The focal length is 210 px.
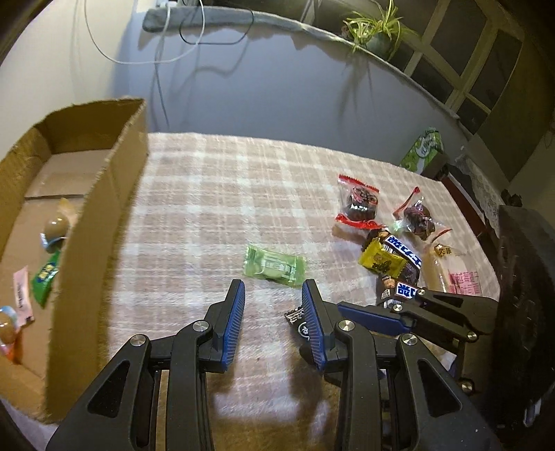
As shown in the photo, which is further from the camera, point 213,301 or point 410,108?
point 410,108

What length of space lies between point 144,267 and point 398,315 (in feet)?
0.593

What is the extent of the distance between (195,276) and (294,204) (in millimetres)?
117

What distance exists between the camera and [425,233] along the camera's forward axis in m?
0.213

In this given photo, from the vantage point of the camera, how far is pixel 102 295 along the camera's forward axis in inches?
4.15

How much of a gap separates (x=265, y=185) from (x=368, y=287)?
0.140m

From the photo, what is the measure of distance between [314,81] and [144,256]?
0.664 m

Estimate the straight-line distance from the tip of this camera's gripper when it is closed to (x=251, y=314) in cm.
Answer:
2.7

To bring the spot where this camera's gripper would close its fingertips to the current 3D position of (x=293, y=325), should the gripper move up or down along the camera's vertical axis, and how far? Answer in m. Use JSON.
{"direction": "down", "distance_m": 0.032}

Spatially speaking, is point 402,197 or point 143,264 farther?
point 402,197

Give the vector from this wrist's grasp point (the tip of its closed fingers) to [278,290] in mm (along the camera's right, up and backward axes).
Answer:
(4, -9, -22)

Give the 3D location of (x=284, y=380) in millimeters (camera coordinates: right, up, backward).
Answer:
(7, -96, -113)

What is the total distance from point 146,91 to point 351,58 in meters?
0.633

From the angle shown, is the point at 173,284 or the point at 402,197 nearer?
the point at 173,284

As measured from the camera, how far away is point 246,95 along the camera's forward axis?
0.551m

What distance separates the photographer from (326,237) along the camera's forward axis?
19.6 centimetres

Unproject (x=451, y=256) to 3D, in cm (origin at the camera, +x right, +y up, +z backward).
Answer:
(21.4, -3.1, -18.9)

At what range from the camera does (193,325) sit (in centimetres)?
7.8

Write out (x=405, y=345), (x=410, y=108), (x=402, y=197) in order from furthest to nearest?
(x=410, y=108)
(x=402, y=197)
(x=405, y=345)

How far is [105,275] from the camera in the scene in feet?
0.372

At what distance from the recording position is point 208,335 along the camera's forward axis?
73 mm

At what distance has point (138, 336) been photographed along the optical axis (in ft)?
0.213

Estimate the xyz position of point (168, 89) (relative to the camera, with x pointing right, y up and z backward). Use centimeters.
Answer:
(-31.2, 41.6, -47.4)

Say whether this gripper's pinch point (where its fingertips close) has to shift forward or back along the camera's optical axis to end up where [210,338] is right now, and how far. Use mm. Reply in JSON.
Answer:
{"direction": "back", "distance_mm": 57}

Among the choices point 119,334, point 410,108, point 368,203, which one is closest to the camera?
point 119,334

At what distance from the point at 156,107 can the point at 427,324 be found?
2.490ft

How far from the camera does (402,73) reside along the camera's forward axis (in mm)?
499
